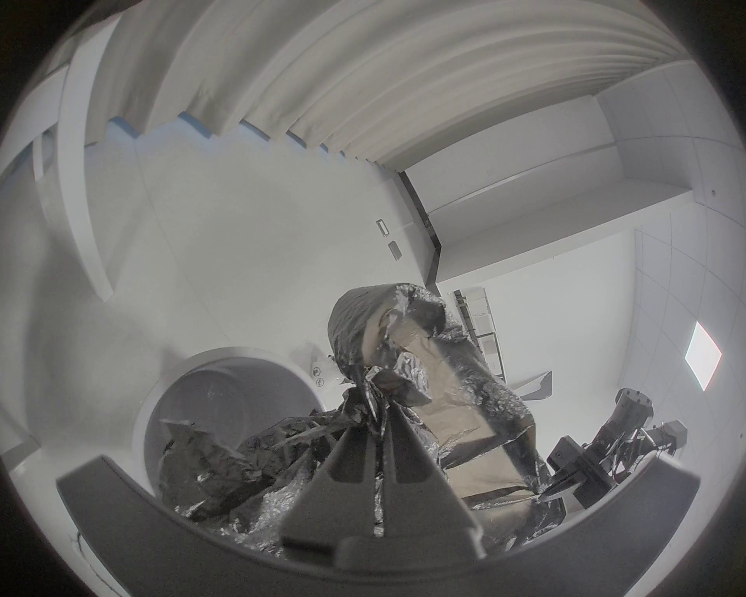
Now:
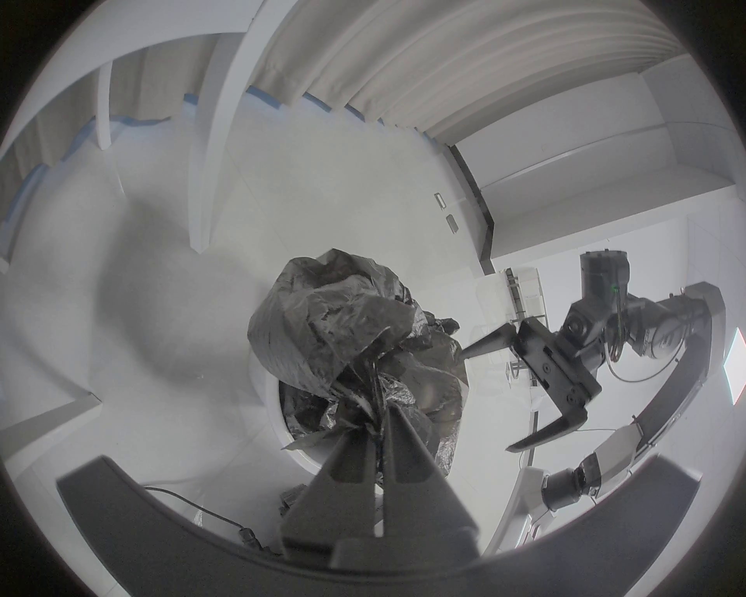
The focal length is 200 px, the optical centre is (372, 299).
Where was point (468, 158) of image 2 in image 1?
[416, 183]
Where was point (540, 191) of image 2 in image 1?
[486, 214]
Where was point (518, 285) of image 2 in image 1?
[467, 304]
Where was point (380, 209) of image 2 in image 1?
[312, 242]
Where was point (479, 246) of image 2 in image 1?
[425, 270]
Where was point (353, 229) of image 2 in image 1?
[277, 267]
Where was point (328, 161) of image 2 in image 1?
[255, 193]
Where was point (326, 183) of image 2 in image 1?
[249, 217]
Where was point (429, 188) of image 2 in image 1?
[372, 215]
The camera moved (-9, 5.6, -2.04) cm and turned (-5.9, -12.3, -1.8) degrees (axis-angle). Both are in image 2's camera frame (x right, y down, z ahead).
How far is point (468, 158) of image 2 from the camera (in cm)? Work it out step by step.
In image 1: (416, 183)
Lens distortion: too large to triangulate
Depth by eye ≈ 199.2 cm
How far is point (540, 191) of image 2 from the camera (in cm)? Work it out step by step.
In image 1: (486, 214)
Lens distortion: too large to triangulate
Depth by eye ≈ 172.3 cm
